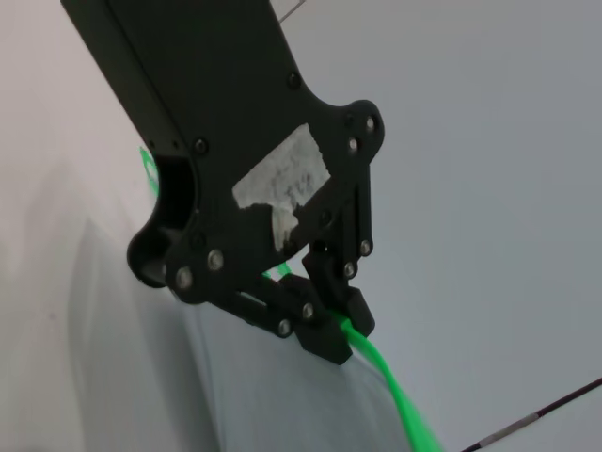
camera depth of the spot at pixel (21, 316): 30.2 centimetres
which farther the spot at pixel (587, 282) vs the spot at pixel (398, 198): The spot at pixel (398, 198)
the spot at pixel (522, 111) z-depth: 47.3 centimetres
the spot at pixel (358, 94) or the spot at pixel (559, 270) in front: The spot at pixel (559, 270)
3D dist the spot at pixel (522, 111) to the spot at pixel (398, 198): 12.3 centimetres
